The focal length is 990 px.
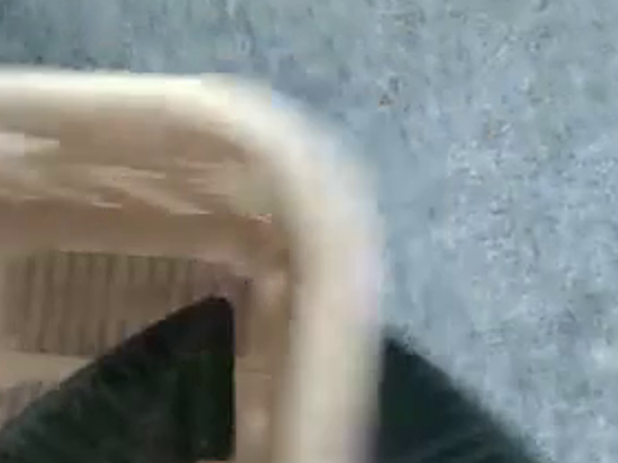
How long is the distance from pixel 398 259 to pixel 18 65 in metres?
0.105

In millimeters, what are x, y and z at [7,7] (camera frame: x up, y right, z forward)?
(55, -75, 242)

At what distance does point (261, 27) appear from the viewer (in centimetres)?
24.1

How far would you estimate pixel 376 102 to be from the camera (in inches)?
9.47

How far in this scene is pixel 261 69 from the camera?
0.241 metres

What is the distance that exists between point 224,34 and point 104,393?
0.476ft

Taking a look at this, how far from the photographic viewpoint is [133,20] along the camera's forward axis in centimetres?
24.2

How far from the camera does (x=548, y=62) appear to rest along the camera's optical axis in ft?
0.788

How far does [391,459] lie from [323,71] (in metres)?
0.150

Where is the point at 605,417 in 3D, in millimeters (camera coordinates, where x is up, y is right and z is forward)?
(-43, 69, 239)

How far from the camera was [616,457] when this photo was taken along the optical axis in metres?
0.239

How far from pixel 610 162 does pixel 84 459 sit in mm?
172

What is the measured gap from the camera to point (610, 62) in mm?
240

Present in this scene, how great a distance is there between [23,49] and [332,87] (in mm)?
77

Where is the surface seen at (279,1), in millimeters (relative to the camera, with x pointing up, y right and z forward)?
(57, -7, 241)

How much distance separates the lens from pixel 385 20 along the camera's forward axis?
241 millimetres

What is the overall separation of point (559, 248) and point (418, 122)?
0.045 m

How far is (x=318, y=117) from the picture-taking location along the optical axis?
0.241 metres
